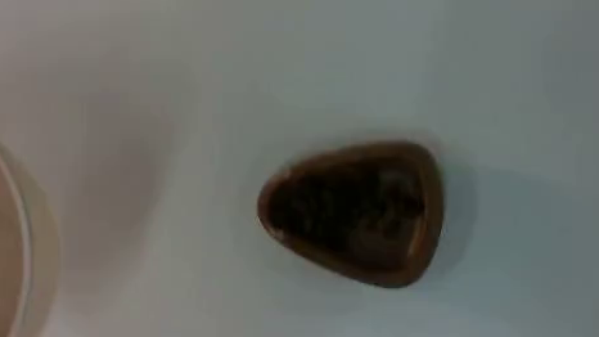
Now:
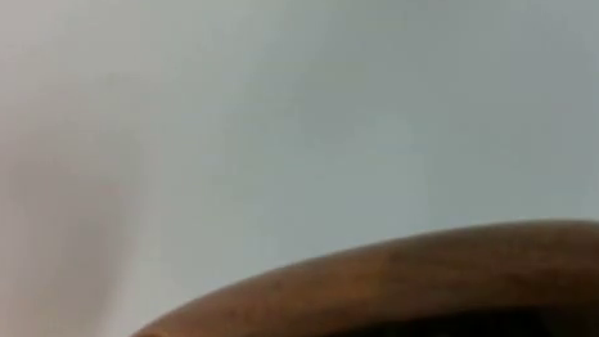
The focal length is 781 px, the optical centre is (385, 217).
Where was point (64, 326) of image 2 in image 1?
[142, 209]
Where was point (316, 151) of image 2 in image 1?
[355, 46]
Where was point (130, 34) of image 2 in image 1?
out of view
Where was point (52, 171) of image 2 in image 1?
[131, 77]
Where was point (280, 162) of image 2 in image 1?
[323, 58]
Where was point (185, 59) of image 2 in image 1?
out of view
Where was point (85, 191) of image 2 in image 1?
[158, 92]
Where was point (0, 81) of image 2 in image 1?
[90, 4]
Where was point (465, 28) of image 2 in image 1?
out of view
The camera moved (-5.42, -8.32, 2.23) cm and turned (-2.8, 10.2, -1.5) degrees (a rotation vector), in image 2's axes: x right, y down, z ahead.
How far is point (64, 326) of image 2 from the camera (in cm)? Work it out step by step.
Match in image 1: (142, 209)
Lens distortion: small
With the camera's turn undone = (142, 209) rotated by (2.8, -10.2, 1.5) degrees = (-21, 160)
Shift in y = 160 - 326 = -166 px
Pixels from centre = 160 - 217 = -57 px
Depth = (focal length × move down - pixels from centre × move ahead) / shift = (781 × (-8.32) - (-57) × 2.23) / (-166) = (-6497.92 - (-127.11)) / (-166) = -6370.81 / (-166) = 38.4 cm
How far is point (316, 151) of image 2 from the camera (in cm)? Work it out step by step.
Match in image 1: (355, 46)
Lens distortion: small
With the camera's turn undone = (355, 46) rotated by (2.8, -10.2, 1.5) degrees = (217, -2)
Shift in y = -2 - 151 = -153 px
Pixels from centre = -2 - 217 = -219 px
Depth = (focal length × move down - pixels from centre × move ahead) / shift = (781 × (-8.32) - (-219) × 2.23) / (-153) = (-6497.92 - (-488.37)) / (-153) = -6009.55 / (-153) = 39.3 cm
